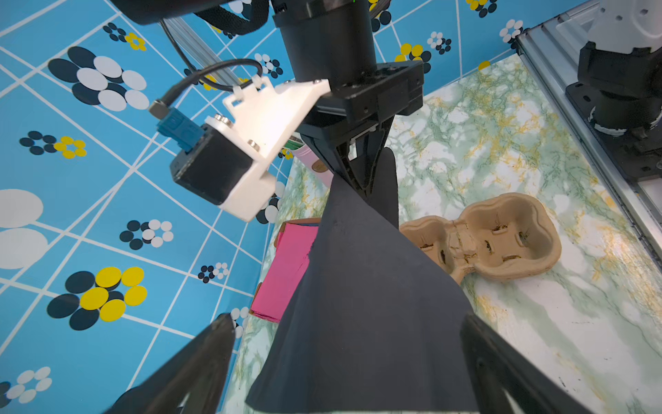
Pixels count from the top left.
<question>Along the approach direction, how far is the cup carrier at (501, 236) past the fingertips? Use a full sentence.</question>
<answer>Counting only the direction the gripper points, the cup carrier is ahead of the jaw tips by 21.9 centimeters.</answer>
<question>Relative to my fingertips, how far to the side is the cup carrier? Use a full sentence.</question>
<answer>Laterally, the cup carrier lies away from the gripper tips by 23.7 centimeters right.</answer>
